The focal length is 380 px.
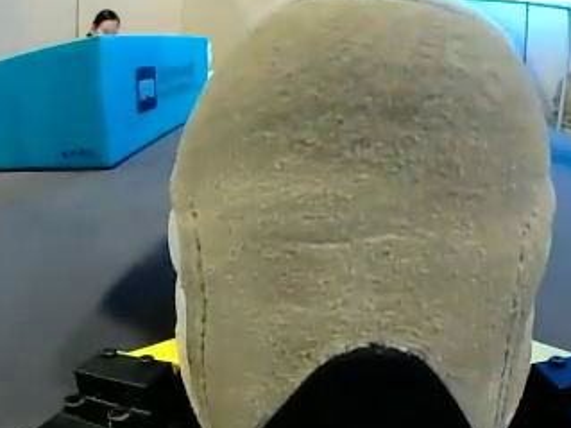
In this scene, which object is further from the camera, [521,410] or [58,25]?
[58,25]

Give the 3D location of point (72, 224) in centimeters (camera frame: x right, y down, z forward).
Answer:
(-16.6, 1.1, 26.1)

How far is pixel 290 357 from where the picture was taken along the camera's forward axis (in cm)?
6.5

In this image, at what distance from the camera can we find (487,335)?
0.205 feet

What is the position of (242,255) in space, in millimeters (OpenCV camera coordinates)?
(-8, 7, 67)

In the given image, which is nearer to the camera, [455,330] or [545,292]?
[455,330]

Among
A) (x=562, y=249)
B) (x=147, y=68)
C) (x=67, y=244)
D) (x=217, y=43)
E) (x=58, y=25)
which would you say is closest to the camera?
(x=562, y=249)

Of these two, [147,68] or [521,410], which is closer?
[521,410]

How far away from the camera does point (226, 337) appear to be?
68 millimetres

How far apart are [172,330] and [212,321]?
0.11 metres

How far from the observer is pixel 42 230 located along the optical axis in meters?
0.25

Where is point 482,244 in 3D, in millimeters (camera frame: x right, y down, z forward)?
(35, 6, 61)

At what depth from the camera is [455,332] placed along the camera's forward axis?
62 mm

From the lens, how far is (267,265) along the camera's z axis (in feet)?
0.22

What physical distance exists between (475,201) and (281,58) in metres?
0.04

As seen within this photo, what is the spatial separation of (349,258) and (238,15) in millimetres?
2639

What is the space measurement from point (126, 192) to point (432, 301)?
310mm

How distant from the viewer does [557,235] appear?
213 millimetres

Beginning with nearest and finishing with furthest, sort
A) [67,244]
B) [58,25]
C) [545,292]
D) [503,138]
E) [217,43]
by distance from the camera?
[503,138], [545,292], [67,244], [58,25], [217,43]

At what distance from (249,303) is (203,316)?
10mm

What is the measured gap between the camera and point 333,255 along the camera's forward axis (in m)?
0.06

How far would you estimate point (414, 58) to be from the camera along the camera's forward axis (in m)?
0.06

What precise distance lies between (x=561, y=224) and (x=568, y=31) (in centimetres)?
184.8
